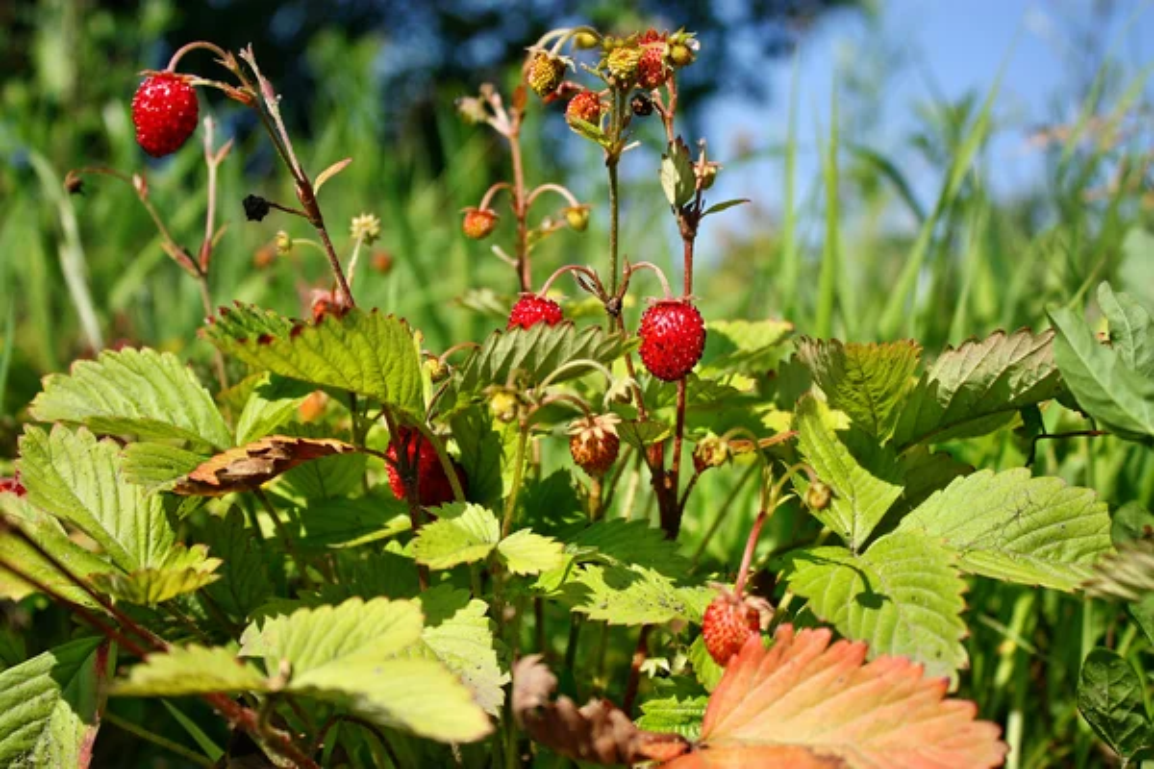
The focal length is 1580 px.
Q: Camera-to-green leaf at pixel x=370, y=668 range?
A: roughly 0.213 meters
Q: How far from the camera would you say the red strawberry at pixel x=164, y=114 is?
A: roughly 0.270 meters
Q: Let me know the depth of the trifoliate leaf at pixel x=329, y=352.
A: roughly 0.242 meters
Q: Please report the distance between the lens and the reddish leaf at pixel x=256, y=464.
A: roughly 0.247 meters
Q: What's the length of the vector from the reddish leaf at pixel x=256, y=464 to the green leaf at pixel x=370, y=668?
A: roughly 0.047 meters
